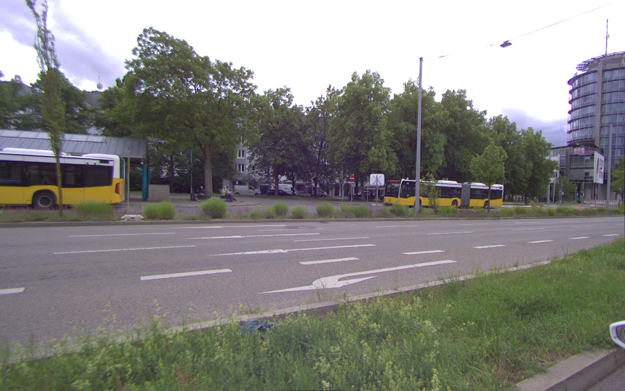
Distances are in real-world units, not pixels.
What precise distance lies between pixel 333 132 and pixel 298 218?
89.7ft

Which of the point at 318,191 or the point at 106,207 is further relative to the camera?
the point at 318,191

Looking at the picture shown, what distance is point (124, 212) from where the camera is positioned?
13.3m

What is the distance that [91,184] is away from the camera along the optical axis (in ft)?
58.6

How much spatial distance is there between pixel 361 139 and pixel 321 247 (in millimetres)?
31195

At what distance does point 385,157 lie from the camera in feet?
122

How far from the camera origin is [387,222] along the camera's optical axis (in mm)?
16649

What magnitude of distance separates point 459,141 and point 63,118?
42.3 m

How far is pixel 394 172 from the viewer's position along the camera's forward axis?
39.6 m

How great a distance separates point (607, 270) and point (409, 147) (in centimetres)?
3601

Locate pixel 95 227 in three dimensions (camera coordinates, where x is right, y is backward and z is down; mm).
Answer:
(-7268, -10598, 947)

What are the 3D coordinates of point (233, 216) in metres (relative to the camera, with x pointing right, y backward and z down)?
(-3.89, -15.25, 0.85)

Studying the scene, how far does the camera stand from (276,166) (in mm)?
45388

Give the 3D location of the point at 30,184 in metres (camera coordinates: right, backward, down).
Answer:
(-14.91, -16.81, -0.67)

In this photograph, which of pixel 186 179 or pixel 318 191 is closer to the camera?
pixel 186 179

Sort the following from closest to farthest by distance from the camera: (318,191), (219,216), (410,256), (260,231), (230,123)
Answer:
(410,256) < (260,231) < (219,216) < (230,123) < (318,191)

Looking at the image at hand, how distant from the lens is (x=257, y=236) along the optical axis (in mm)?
10077

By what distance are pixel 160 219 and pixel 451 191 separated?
33028 millimetres

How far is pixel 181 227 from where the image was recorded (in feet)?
37.8

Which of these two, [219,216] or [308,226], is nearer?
[308,226]

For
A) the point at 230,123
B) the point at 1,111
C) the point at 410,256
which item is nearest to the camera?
the point at 410,256

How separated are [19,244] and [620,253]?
13100 millimetres

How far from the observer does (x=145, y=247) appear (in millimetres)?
7497
